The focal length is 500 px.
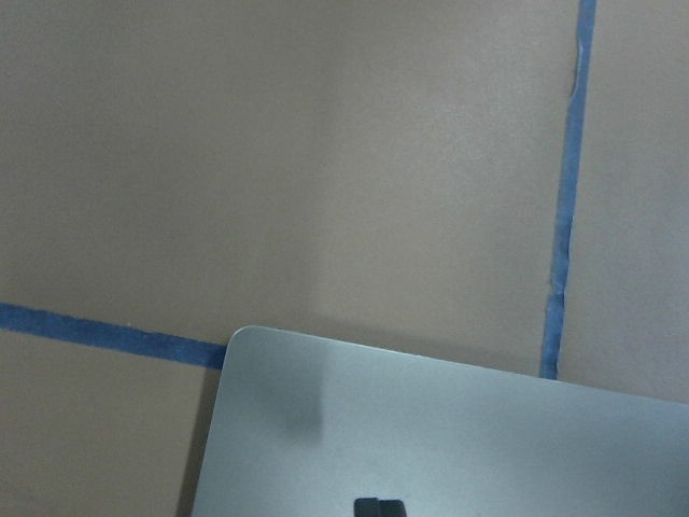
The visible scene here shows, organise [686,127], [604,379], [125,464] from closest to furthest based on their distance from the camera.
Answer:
[125,464] → [604,379] → [686,127]

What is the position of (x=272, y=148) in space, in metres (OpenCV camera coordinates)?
(-0.032, -0.051, 0.225)

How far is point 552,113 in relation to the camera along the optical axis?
0.843ft

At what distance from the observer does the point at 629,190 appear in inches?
10.27

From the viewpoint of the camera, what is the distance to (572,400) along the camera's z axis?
0.756 ft

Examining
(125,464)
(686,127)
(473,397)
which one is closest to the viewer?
(125,464)

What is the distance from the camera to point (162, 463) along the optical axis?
19.9cm

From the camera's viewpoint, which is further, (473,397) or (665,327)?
(665,327)

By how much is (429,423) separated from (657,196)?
0.567 ft

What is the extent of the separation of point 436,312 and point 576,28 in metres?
0.17

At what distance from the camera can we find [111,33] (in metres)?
0.22

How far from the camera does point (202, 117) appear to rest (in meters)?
0.22

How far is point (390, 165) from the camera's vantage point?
23.5 cm

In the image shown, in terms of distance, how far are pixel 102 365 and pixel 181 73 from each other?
0.13 meters

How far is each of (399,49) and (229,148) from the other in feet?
0.32

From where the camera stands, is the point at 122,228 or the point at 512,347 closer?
the point at 122,228

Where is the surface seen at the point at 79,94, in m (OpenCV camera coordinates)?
(-0.112, -0.071, 0.211)

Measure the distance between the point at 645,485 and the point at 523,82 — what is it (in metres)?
0.20

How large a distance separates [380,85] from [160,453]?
18.9cm

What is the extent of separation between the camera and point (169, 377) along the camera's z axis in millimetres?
204

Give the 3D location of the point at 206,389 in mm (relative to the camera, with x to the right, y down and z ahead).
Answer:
(-57, 53, 206)

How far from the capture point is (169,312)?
20.7cm

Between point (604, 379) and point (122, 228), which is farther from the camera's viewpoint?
point (604, 379)
